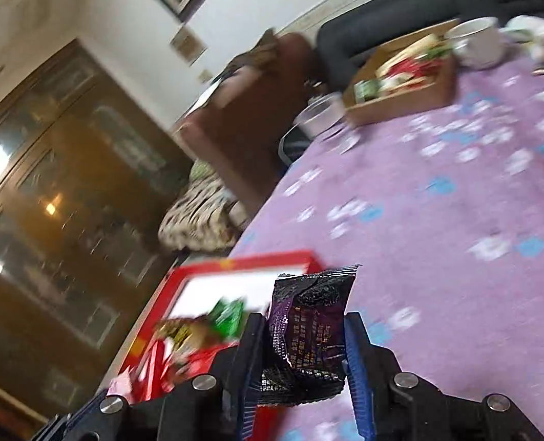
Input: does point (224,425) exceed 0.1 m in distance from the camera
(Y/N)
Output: N
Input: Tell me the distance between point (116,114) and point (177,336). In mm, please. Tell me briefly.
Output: Straight-line distance, point (116,114) to point (177,336): 3341 mm.
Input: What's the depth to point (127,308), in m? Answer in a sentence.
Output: From the lens, point (127,308) is about 2.854 m away.
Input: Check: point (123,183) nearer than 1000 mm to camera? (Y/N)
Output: N
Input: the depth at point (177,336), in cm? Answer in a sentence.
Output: Point (177,336) sits 30.1 cm from the camera.
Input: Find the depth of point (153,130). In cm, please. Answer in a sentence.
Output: The distance between the lens and point (153,130) is 322.1 cm.
